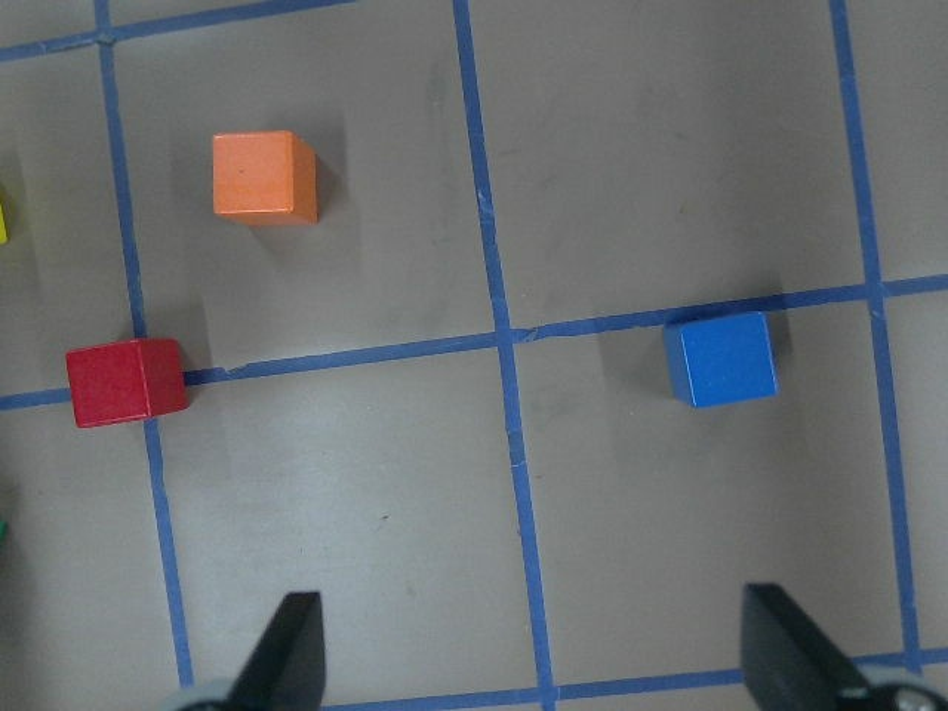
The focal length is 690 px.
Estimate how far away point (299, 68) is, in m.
0.457
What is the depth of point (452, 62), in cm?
45.0
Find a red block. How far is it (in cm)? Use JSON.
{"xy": [123, 381], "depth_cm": 42.0}
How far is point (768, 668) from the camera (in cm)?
13.2
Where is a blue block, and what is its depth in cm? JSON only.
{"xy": [719, 356], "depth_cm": 39.6}
